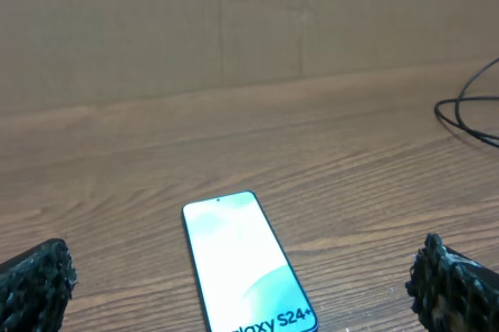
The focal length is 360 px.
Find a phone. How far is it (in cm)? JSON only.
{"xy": [255, 300], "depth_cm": 26.6}
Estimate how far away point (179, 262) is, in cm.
30.8
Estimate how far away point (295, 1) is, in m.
0.601
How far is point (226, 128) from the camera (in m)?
0.507
